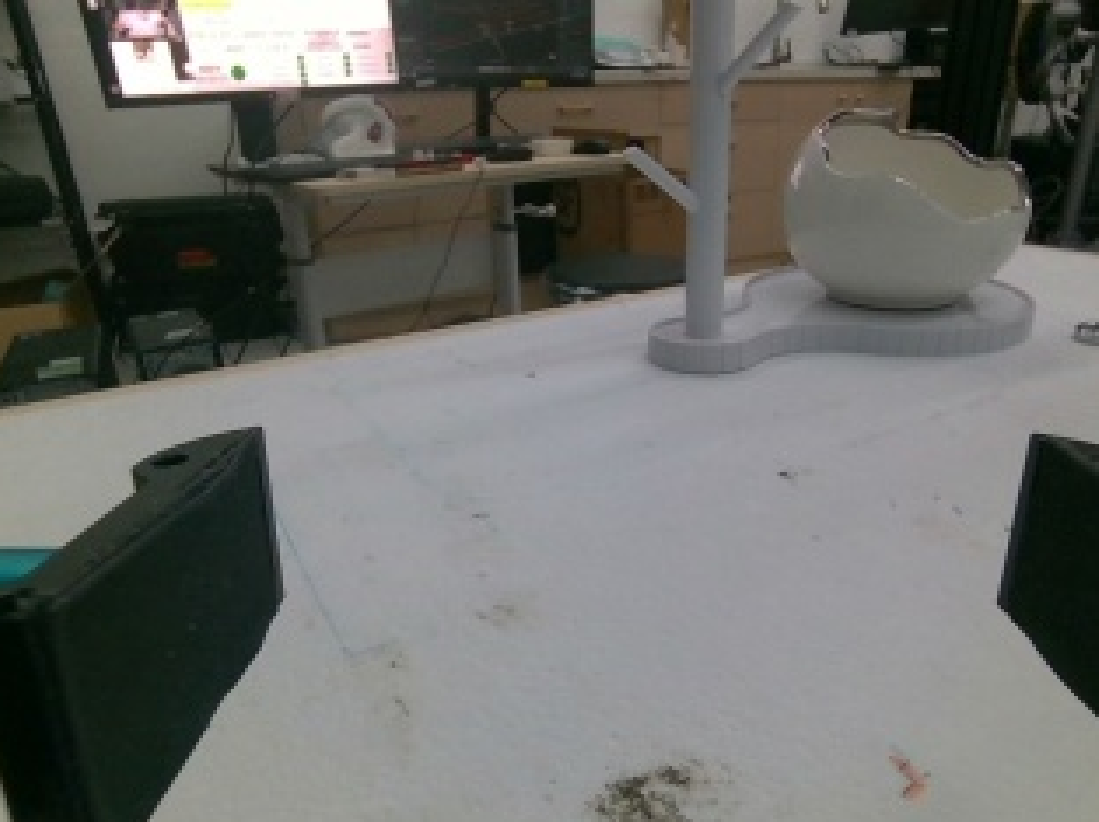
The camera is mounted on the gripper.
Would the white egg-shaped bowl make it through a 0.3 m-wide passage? Yes.
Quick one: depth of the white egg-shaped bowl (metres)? 0.393
